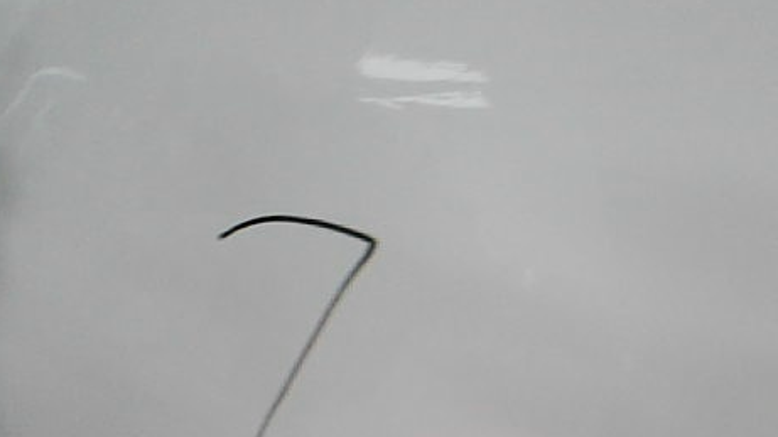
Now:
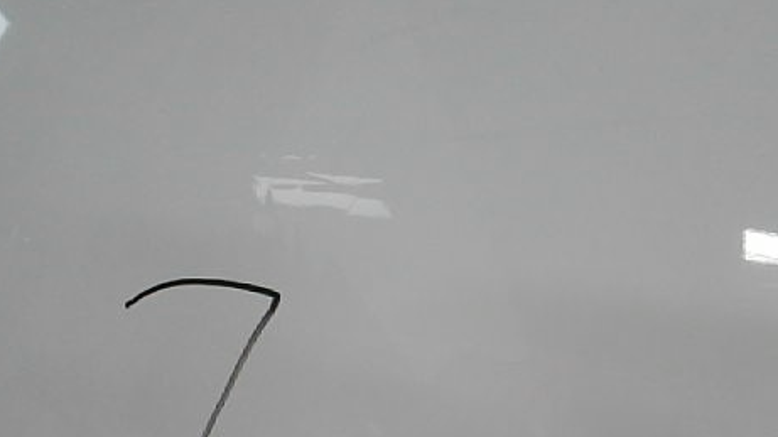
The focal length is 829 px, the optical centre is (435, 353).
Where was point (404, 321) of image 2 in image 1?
[506, 284]
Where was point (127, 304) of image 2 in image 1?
[222, 236]
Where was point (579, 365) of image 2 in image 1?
[697, 353]
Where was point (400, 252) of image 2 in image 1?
[509, 209]
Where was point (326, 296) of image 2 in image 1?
[425, 248]
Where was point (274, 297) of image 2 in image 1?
[370, 243]
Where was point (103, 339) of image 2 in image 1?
[194, 269]
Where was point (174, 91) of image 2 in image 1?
[280, 11]
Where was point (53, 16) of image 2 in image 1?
out of view
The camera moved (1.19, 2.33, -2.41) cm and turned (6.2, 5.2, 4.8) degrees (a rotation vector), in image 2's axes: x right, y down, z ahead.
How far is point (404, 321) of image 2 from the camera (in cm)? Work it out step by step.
In image 1: (506, 284)
Lens distortion: small
With the camera's turn undone = (506, 284) rotated by (-6.2, -5.2, -4.8) degrees = (428, 371)
Shift in y = 371 - 321 = 50 px
Pixels from centre = 371 - 353 = 18 px
Depth = (focal length × move down - pixels from centre × move ahead) / shift = (829 × 2.33 - 18 × (-2.41)) / 50 = (1931.57 - (-43.38)) / 50 = 1974.95 / 50 = 39.5 cm
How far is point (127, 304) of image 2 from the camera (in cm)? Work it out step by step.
In image 1: (222, 236)
Lens distortion: small
With the camera's turn undone = (222, 236) rotated by (-6.2, -5.2, -4.8) degrees = (136, 346)
Shift in y = 346 - 304 = 42 px
Pixels from centre = 346 - 353 = -7 px
Depth = (focal length × move down - pixels from centre × move ahead) / shift = (829 × 2.33 - (-7) × (-2.41)) / 42 = (1931.57 - 16.87) / 42 = 1914.7 / 42 = 45.6 cm
